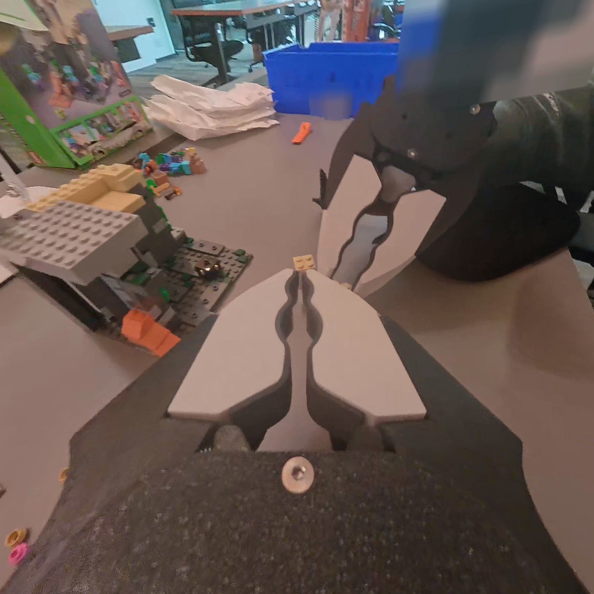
Straight-line distance, the spot at (293, 128) to the spot at (174, 495)? In mm, please.

584

How far back from the lens is the spot at (47, 147)? In mm, please.

408

Measure how far the spot at (312, 301) and the spot at (211, 81) are from each other. In mm, please.

4195

